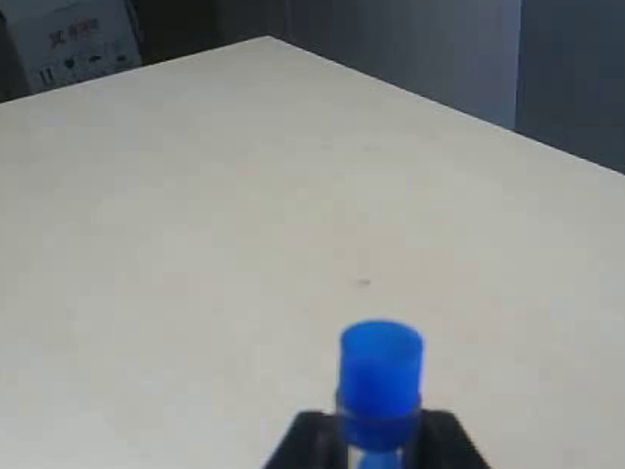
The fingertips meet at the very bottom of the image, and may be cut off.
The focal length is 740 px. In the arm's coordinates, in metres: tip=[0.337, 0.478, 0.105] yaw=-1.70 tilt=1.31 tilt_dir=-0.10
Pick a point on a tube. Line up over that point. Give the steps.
Tube: pixel (379, 372)
Going straight down, the gripper lands: below the image
Error right in the image ≈ 0.002 m
Error up in the image ≈ -0.006 m, ignoring height (the point only appears above the landing spot because of the viewpoint)
Image right, in the arm's axes = (cos(yaw), sin(yaw)) = (cos(-1.70), sin(-1.70)) = (-0.129, -0.992)
Image up, in the arm's axes = (-sin(yaw), cos(yaw)) = (0.992, -0.129)
Move = error right × image right + error up × image up = 0.002 × (-0.129, -0.992) + (-0.006) × (0.992, -0.129) = (-0.006, -0.001) m
New position = tip + move = (0.337, 0.478) + (-0.006, -0.001) = (0.331, 0.477) m
Length of the move = √((-0.006)² + (-0.001)²) = 0.006 m
Lined up before the move (within 0.02 m)? 0.006 < 0.02, so yes
